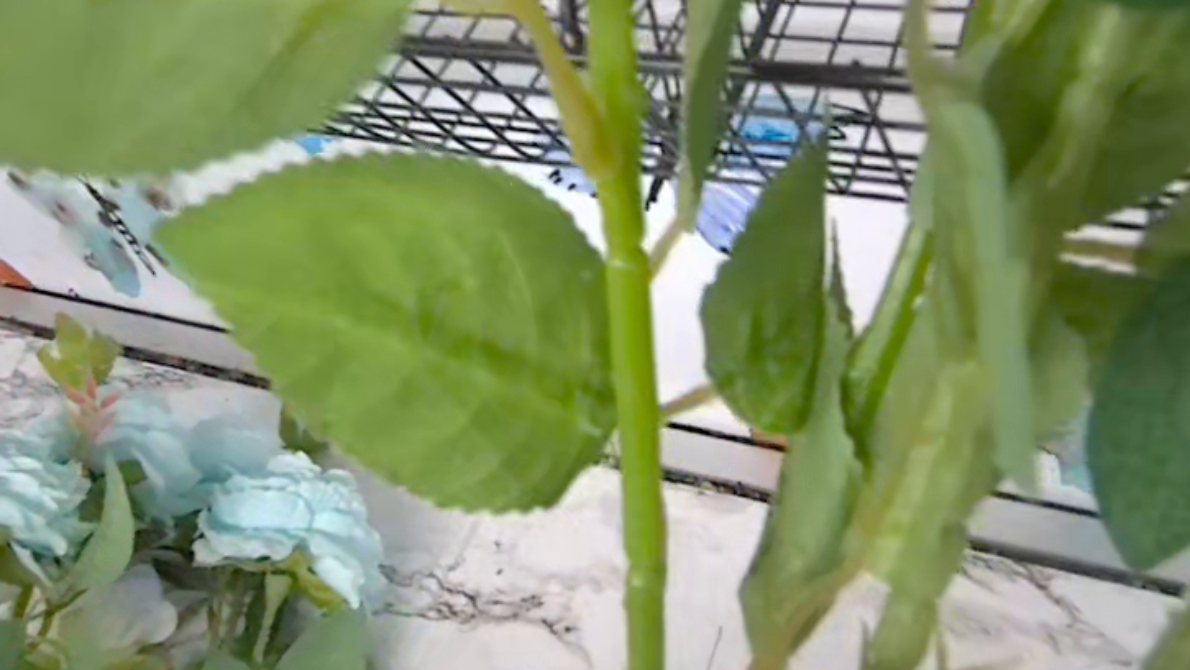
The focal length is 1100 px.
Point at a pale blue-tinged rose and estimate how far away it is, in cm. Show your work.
Location: (297, 508)
Opposite edges: (212, 495), (381, 545)
Apparent span = √((381 - 212)² + (545 - 495)²) = 176 px
True span ≈ 6.9 cm
Distance = focal length × true span / apparent span = 1100 × 6.9 / 176 = 43.1 cm
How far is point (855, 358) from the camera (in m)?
0.139
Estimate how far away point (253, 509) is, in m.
0.438
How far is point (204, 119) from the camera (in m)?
0.089
